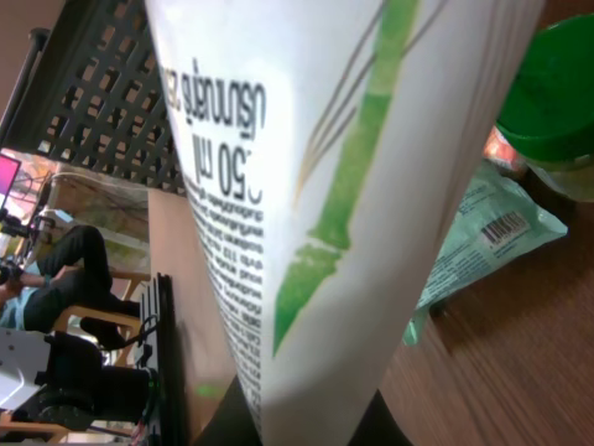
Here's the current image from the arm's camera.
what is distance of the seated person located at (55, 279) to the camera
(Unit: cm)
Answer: 173.3 centimetres.
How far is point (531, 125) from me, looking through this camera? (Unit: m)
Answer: 0.193 metres.
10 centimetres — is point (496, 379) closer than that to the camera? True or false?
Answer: False.
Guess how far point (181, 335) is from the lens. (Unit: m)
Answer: 0.561 metres.
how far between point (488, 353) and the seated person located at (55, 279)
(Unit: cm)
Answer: 189.3 centimetres.
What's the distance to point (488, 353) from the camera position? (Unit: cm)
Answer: 25.1 centimetres.
